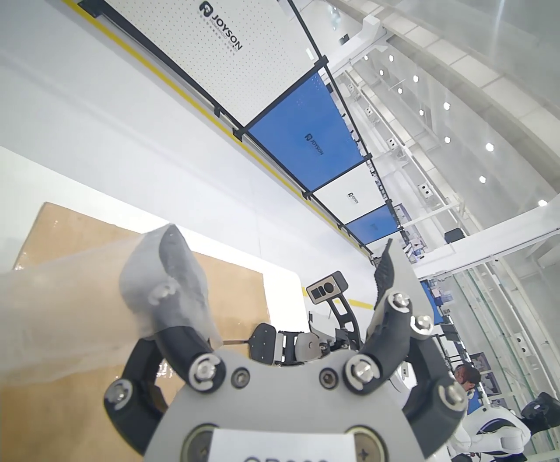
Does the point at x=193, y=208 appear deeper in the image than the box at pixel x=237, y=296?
Yes.
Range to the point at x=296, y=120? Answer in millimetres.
I'd say 2396 mm.
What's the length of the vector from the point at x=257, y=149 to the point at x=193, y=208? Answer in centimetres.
Around 165.8 cm.
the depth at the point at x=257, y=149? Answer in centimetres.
275.5 cm from the camera.
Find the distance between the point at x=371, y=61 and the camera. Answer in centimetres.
Roughly 648.6 cm.
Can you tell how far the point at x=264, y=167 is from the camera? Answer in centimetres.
Its depth is about 270.5 cm.
